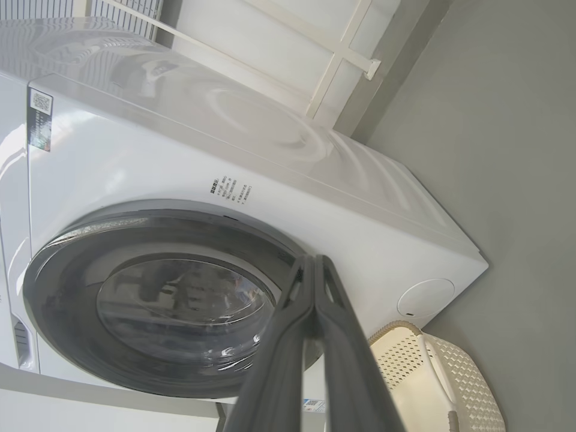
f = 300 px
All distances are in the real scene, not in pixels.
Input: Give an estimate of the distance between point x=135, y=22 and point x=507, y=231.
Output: 136.5 centimeters
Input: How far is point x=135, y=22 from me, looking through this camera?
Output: 114.4 centimeters
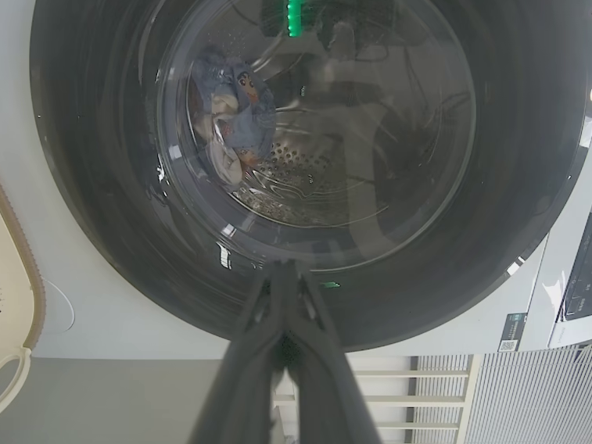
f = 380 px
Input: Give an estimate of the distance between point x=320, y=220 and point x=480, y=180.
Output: 17.4 centimeters
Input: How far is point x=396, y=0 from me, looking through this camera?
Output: 32.0 centimeters
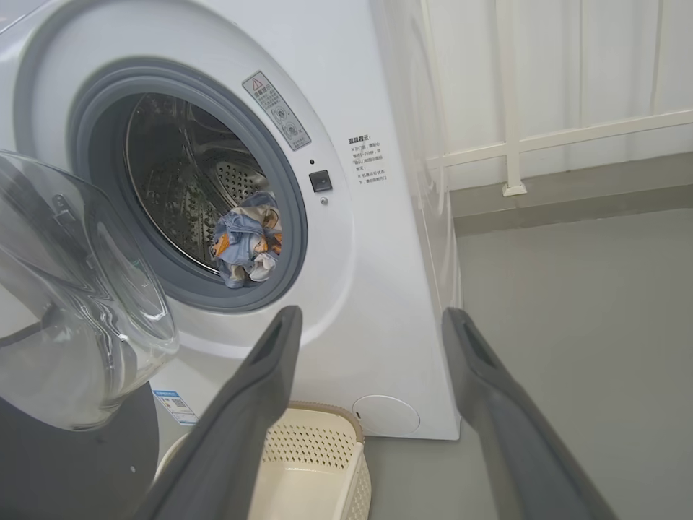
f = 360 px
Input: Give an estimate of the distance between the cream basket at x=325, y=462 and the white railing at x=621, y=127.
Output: 118.3 centimeters
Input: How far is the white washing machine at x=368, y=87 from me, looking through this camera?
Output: 32.1 centimeters
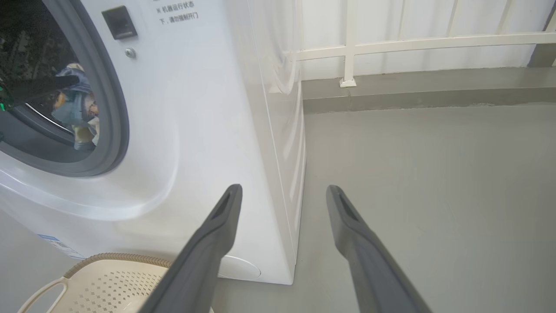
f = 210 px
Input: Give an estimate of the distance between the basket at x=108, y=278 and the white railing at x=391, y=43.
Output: 118.4 centimeters
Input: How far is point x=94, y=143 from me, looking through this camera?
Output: 31.0 centimeters
